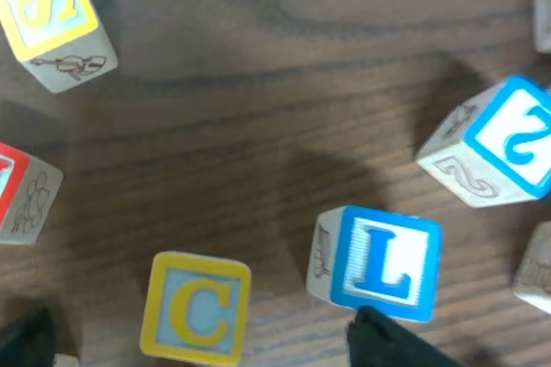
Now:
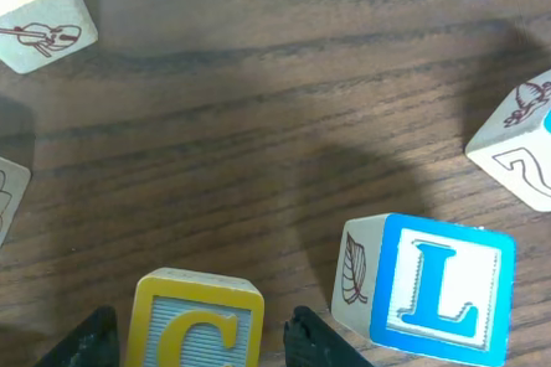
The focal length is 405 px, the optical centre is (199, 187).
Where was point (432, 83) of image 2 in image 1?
[390, 104]
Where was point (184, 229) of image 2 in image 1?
[188, 221]
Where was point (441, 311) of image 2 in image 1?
[384, 280]
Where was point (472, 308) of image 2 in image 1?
[407, 277]
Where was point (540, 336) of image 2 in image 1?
[473, 307]
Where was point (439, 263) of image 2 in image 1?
[383, 243]
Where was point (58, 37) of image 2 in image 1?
[88, 65]
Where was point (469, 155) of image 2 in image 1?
[418, 162]
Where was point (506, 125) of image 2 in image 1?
[444, 139]
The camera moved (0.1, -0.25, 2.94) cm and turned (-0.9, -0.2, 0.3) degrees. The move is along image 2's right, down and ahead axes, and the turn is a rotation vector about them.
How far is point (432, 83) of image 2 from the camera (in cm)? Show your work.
Match in image 1: (390, 104)
Lens distortion: small
Corrected for the turn = (390, 104) rotated by (0.9, 0.2, -0.3) degrees = (392, 96)
Parallax in x = 392 - 432 = -40 px
Pixels from centre = 392 - 199 = 193 px
Depth = (focal length · move right - pixels from centre · move ahead) / parallax = (405 · 0.1 - 193 · 2.94) / (-40) = (40.5 - 567.42) / (-40) = -526.92 / (-40) = 13.2 cm
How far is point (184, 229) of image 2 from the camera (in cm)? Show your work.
Match in image 1: (188, 221)
Lens distortion: small
Corrected for the turn = (188, 221) rotated by (0.9, 0.2, -0.3) degrees = (190, 215)
Parallax in y = 215 - 229 = -14 px
Pixels from centre = 215 - 187 = 28 px
Depth = (focal length · move down - pixels from centre · move ahead) / parallax = (405 · (-0.25) - 28 · 2.94) / (-14) = (-101.25 - 82.32) / (-14) = -183.57 / (-14) = 13.1 cm
